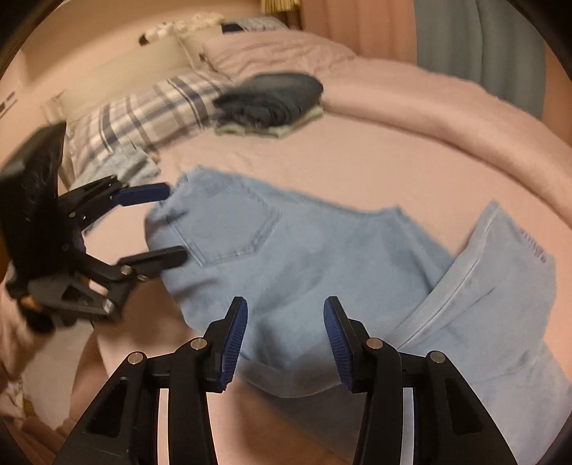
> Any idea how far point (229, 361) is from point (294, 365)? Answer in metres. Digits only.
0.082
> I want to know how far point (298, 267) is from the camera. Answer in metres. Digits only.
0.192
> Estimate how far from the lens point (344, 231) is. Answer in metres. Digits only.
0.215
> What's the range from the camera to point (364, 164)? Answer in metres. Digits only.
0.306
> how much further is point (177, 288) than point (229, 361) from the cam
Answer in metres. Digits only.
0.111
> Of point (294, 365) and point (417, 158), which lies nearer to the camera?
point (294, 365)
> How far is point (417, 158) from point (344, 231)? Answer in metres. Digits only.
0.237
